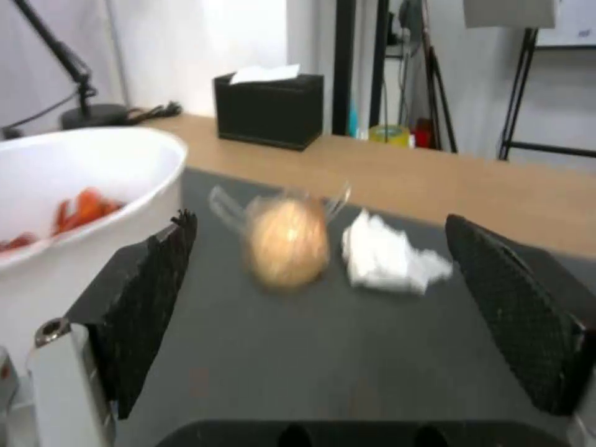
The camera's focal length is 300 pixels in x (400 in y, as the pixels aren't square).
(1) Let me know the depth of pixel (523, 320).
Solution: Roughly 8.4cm from the viewpoint.
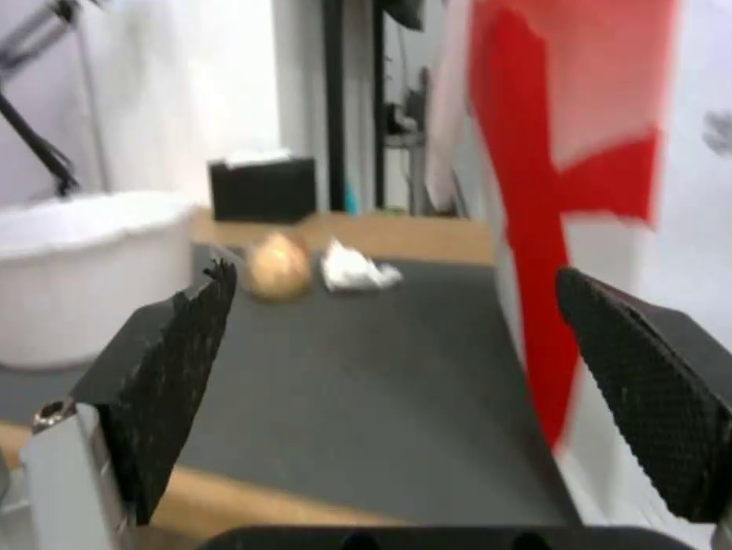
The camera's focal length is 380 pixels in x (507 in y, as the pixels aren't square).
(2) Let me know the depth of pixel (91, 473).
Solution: Roughly 6.3cm from the viewpoint.
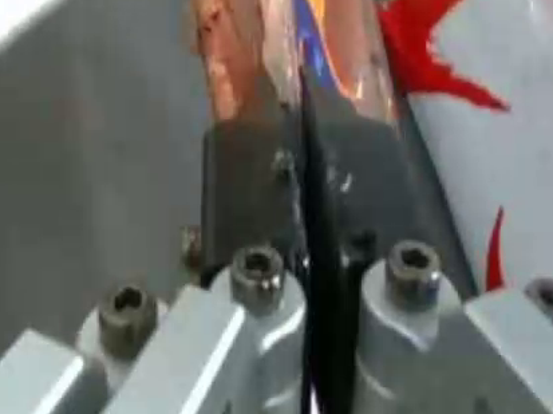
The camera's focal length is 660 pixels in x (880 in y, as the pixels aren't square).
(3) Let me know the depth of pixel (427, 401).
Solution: Roughly 9.6cm from the viewpoint.
